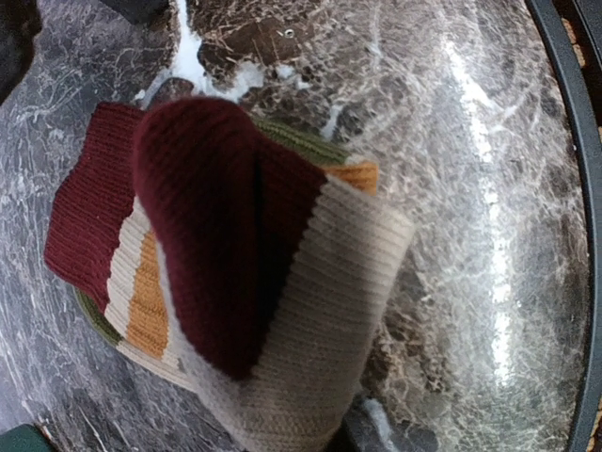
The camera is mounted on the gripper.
Straight-line distance, the surface at <472, 411> to the surface at <280, 41>: 5.1 inches.
From the look of it, the surface at <472, 411> is 3.1 inches from the camera.
From the look of it, the surface at <100, 379> is 5.2 inches from the camera.
The distance from the camera to the surface at <280, 41> is 3.5 inches.
In terms of distance to the camera, between the surface at <107, 301> and the surface at <520, 210> the larger belongs to the surface at <107, 301>.
The camera sees the surface at <73, 163> at a depth of 4.8 inches.
